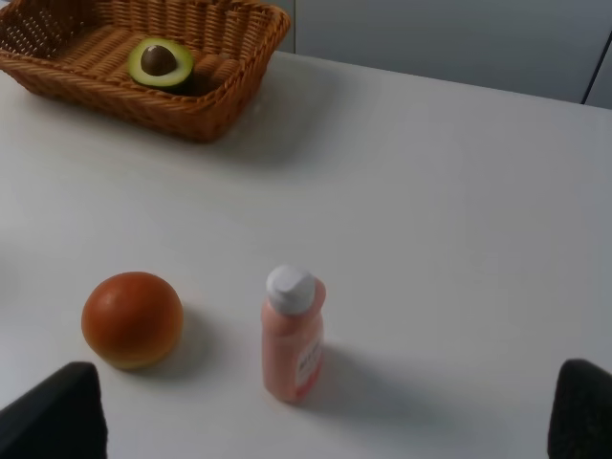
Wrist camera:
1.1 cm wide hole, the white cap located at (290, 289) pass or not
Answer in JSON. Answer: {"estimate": false}
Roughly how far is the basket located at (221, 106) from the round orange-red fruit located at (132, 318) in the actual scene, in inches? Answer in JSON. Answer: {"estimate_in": 9.0}
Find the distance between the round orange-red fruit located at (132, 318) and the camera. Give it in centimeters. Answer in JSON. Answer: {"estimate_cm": 37.2}
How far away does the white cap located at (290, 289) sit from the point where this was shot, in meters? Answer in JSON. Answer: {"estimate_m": 0.310}
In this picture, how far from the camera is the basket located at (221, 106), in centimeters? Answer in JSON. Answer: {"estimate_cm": 52.2}
